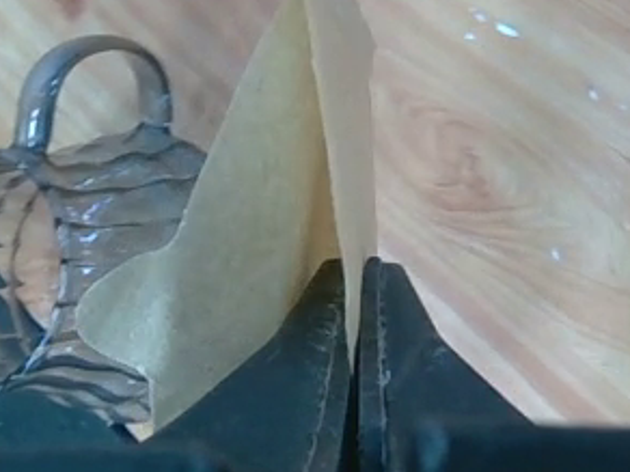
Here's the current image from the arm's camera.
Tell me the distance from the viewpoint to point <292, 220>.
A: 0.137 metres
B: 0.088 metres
A
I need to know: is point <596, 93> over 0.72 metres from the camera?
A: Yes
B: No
B
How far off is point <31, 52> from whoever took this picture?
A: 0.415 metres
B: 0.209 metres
A
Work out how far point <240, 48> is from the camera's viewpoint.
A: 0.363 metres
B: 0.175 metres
A
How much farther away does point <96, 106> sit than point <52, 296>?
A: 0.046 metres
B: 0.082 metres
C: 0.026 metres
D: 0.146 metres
B
